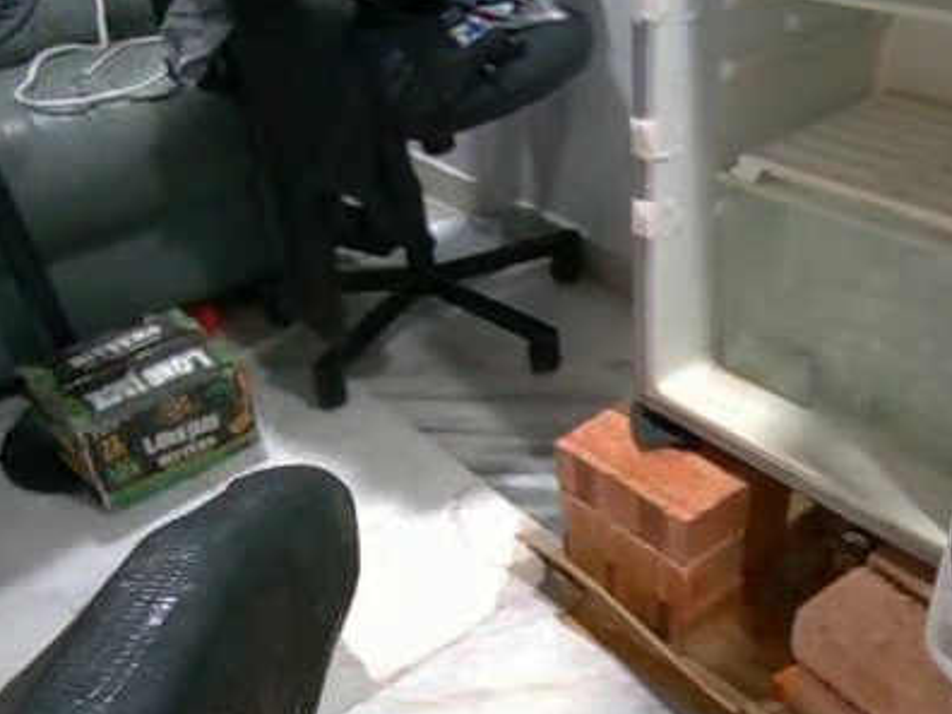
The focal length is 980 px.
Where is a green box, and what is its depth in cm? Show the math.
Pixel: (145, 405)
Edges: (60, 444), (239, 363)
Span in the image = √((239 - 60)² + (444 - 363)²) = 196 px
Actual span ≈ 23.5 cm
Distance from the camera = focal length × actual span / span in the image = 980 × 23.5 / 196 = 117.5 cm
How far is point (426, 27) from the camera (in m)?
1.16
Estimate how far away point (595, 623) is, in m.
1.07
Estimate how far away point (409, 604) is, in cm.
110.8
